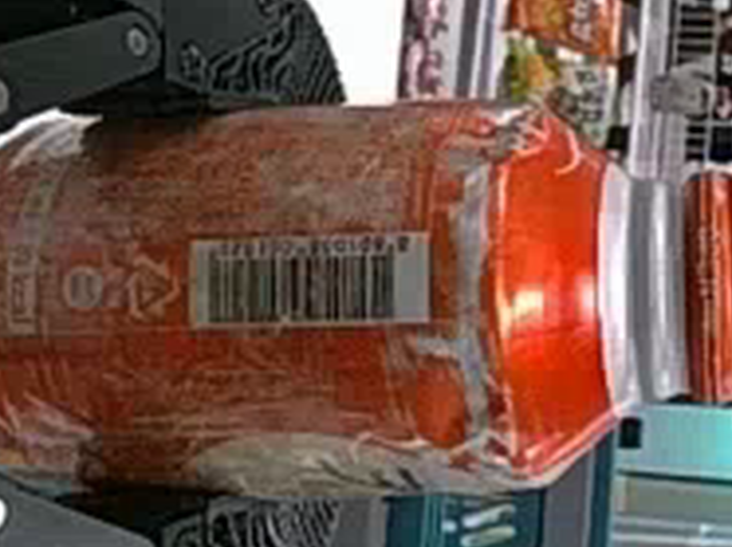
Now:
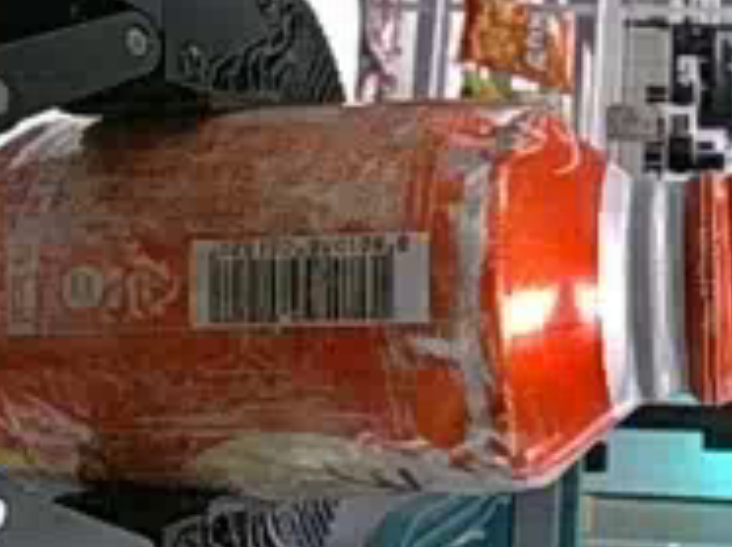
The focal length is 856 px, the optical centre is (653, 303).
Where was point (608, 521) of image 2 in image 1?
[639, 500]
